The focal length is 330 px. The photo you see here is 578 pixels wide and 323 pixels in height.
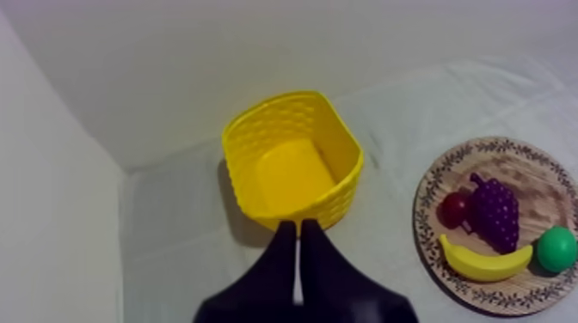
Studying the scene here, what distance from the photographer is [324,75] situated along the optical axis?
66.9 centimetres

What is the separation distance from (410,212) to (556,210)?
271mm

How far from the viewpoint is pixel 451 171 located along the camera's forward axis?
52.3 centimetres

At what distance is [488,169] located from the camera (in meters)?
0.509

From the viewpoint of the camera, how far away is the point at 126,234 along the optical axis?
2.029ft

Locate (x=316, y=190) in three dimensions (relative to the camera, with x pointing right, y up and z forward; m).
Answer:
(0.049, -0.045, 0.576)

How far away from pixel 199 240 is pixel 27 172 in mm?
328

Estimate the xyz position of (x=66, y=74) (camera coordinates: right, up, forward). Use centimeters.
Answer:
(-43.4, 17.6, 52.7)

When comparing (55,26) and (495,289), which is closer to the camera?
(495,289)

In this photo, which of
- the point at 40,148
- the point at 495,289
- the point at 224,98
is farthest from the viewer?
the point at 224,98

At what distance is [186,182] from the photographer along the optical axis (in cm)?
66.4

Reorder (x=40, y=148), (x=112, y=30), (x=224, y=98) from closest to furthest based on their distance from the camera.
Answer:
(x=40, y=148), (x=112, y=30), (x=224, y=98)

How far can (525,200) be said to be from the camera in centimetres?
45.6

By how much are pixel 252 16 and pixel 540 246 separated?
0.607 metres

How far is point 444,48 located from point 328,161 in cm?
39.3

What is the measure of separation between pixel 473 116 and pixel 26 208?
2.647 feet

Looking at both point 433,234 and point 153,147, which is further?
point 153,147

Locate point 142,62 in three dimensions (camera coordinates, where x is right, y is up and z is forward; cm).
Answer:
(-27.4, 19.1, 55.9)

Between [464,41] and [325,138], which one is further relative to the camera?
[464,41]

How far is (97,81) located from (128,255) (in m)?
0.349

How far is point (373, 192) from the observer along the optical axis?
548mm

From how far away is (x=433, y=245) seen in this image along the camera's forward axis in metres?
0.456

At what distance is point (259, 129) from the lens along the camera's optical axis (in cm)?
60.6
